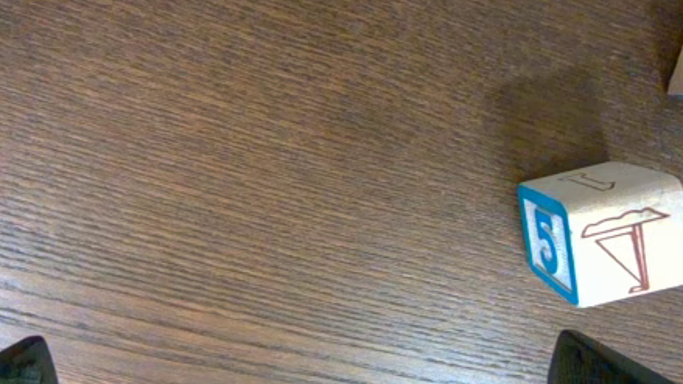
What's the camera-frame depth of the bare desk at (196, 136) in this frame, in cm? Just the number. 15.0
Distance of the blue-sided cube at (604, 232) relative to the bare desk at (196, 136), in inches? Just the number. 4.6
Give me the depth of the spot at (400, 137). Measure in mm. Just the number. 156
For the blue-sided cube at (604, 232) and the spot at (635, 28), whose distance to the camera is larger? spot at (635, 28)
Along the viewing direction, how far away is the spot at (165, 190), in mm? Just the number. 153
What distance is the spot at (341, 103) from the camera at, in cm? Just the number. 15.2
